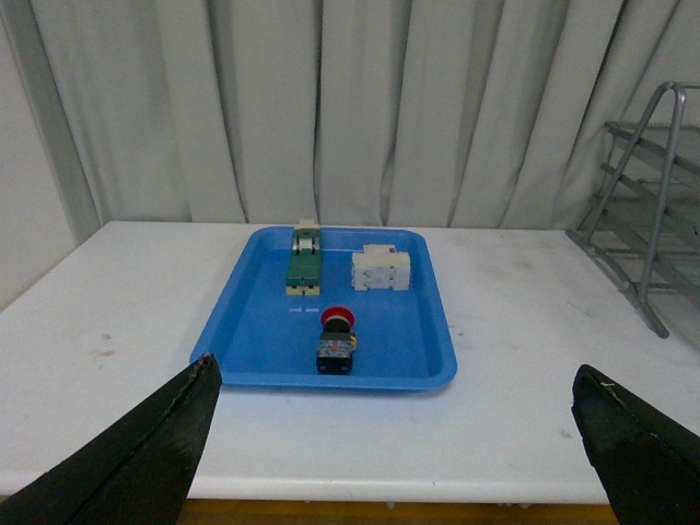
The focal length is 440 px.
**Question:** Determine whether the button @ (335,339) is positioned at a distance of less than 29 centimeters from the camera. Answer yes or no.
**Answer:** no

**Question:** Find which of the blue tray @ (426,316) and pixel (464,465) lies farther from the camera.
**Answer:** the blue tray @ (426,316)

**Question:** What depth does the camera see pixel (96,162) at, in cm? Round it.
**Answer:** 67 centimeters

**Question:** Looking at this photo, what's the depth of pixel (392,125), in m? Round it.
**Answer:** 0.63 meters

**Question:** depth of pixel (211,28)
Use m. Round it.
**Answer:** 0.57 meters

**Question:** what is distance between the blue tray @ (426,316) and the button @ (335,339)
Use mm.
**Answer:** 127 millimeters

